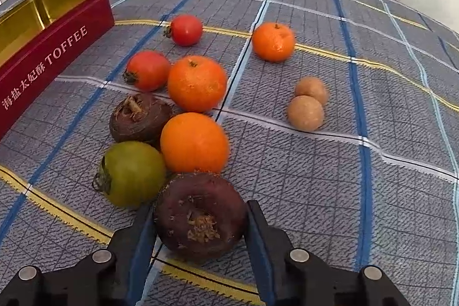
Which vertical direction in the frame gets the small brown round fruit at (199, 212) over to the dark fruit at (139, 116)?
up
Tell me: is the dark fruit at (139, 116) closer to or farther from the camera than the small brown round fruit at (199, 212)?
farther
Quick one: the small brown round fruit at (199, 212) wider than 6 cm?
No
